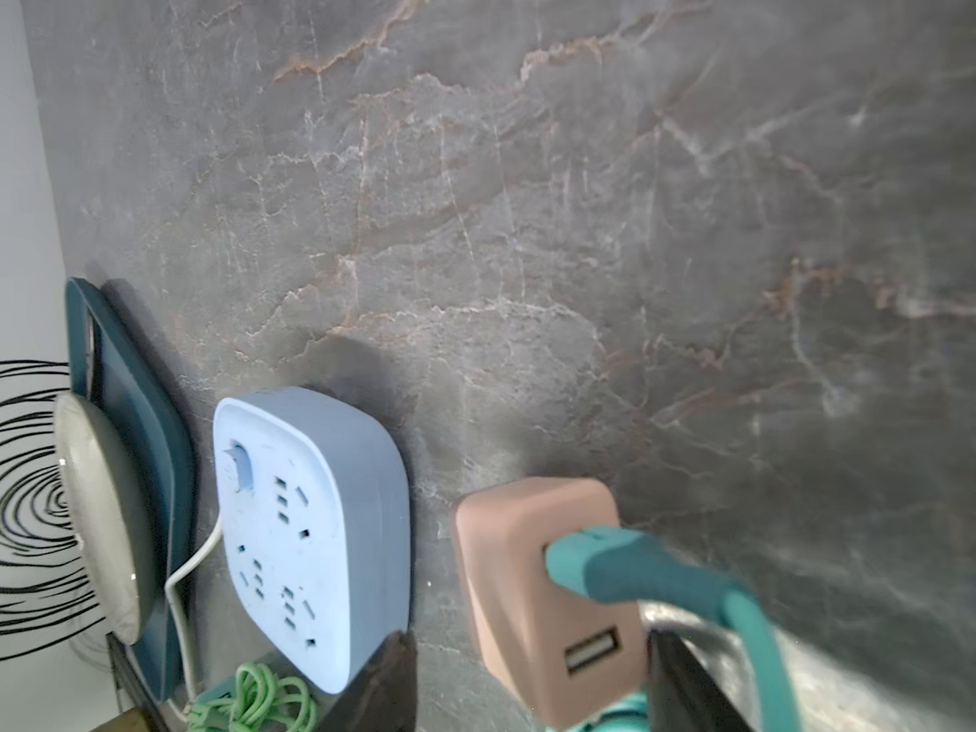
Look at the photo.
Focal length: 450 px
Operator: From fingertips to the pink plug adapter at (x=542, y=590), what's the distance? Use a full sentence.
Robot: Measured at the fingertips, my distance to the pink plug adapter at (x=542, y=590) is 0.014 m.
